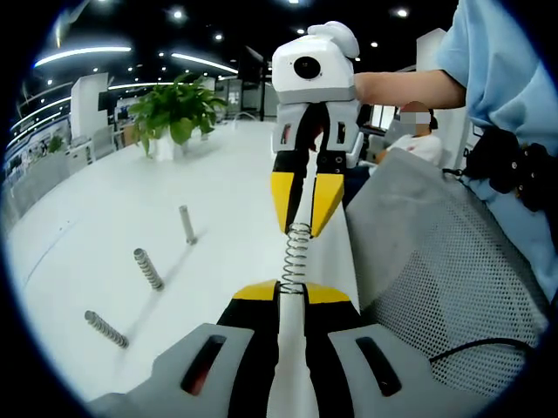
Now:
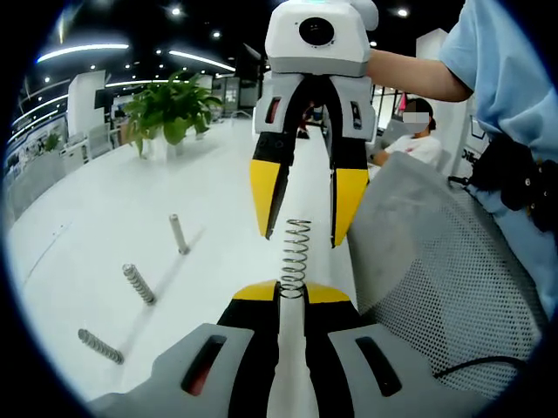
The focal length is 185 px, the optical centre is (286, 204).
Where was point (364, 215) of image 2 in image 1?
[365, 210]
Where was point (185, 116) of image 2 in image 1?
[190, 117]
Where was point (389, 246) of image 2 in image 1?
[388, 238]
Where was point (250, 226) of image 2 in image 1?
[257, 221]
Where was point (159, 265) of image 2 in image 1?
[166, 255]
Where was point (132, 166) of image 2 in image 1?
[138, 165]
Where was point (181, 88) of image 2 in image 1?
[186, 90]
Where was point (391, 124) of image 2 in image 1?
[394, 124]
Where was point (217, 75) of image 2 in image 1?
[220, 77]
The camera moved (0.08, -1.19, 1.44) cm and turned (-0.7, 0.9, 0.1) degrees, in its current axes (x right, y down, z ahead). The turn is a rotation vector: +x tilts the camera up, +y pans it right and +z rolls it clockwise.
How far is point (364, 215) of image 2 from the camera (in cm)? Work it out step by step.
Same point in image 1: (365, 210)
Lens distortion: too large to triangulate
Estimated depth: about 28.7 cm
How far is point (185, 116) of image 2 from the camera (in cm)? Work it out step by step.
Same point in image 1: (190, 117)
Lens distortion: too large to triangulate
Estimated depth: about 47.0 cm
